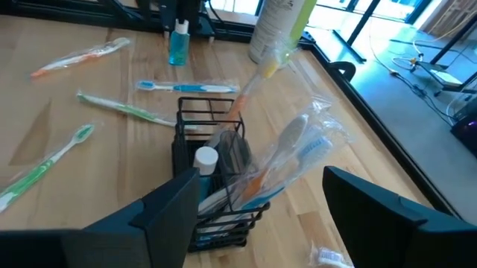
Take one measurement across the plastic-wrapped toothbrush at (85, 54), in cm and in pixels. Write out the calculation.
Physical size ≈ 17.7 cm
Endpoints: (34, 71), (129, 41)
Size in the image = √((129 − 34)² + (71 − 41)²) = 100 px
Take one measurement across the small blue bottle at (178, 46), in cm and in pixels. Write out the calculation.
Physical size ≈ 8.4 cm
Endpoints: (177, 65), (181, 23)
Size in the image = √((181 − 177)² + (65 − 23)²) = 42 px
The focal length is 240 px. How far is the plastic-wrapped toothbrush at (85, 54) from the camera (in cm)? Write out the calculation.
Depth = focal length × physical size / size in the image = 240 × 17.7 / 100 = 42.5 cm
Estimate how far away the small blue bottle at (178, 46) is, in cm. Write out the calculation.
Depth = focal length × physical size / size in the image = 240 × 8.4 / 42 = 48.0 cm
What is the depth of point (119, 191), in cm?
29.6
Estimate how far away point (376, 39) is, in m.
3.561
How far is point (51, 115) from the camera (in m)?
0.339
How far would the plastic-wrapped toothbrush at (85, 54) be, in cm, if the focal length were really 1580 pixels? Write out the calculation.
Depth = focal length × physical size / size in the image = 1580 × 17.7 / 100 = 279.7 cm
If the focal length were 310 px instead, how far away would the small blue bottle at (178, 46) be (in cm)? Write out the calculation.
Depth = focal length × physical size / size in the image = 310 × 8.4 / 42 = 62.0 cm
